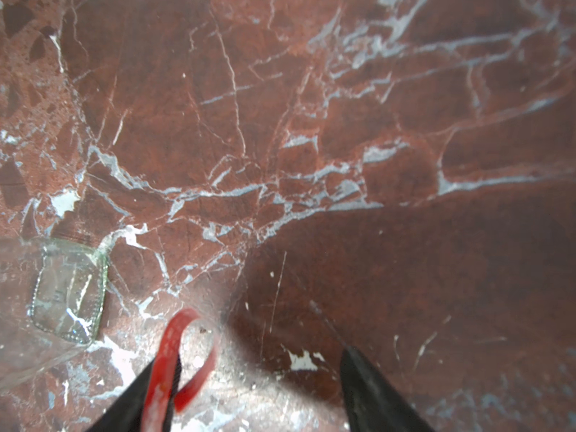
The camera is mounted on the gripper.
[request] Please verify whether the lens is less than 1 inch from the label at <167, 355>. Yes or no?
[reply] no
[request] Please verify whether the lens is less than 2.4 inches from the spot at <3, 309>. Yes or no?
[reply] no
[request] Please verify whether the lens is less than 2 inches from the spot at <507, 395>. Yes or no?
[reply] no
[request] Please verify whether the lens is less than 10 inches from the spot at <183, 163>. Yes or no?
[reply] yes
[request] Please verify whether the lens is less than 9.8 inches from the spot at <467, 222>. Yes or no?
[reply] yes
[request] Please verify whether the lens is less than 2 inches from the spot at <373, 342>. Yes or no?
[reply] no
